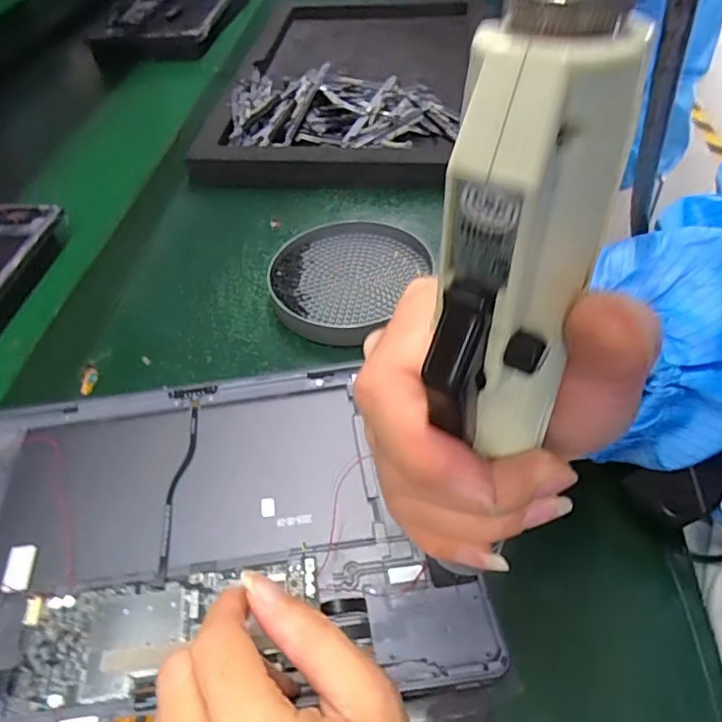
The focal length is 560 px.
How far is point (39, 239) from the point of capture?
416mm

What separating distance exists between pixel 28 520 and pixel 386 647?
181mm

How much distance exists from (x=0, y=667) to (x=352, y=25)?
77.3 cm

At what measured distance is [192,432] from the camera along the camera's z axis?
0.964 feet

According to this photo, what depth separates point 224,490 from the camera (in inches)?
10.71

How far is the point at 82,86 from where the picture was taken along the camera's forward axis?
77.2 centimetres

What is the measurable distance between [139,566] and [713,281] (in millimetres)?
270

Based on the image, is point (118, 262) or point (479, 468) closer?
point (479, 468)

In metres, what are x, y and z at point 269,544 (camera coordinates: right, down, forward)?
(-0.042, 0.084, 0.250)

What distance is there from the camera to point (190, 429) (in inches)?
11.60

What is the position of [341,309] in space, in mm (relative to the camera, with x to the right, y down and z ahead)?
(-14, -35, 379)

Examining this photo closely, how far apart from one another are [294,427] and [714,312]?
7.69 inches

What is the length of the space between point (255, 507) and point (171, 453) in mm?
57

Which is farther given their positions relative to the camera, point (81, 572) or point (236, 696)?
point (81, 572)

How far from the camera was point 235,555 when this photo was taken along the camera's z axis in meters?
0.246

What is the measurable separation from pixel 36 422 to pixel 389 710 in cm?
23.8

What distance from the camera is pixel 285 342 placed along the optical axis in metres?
0.370

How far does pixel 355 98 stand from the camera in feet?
1.744

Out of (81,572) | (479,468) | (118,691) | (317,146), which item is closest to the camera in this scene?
(479,468)

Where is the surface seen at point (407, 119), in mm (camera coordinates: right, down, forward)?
(41, -220, 517)

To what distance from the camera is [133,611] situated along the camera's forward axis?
228mm

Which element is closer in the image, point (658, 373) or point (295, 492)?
point (658, 373)

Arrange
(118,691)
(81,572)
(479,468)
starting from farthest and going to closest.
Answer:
(81,572) > (118,691) > (479,468)
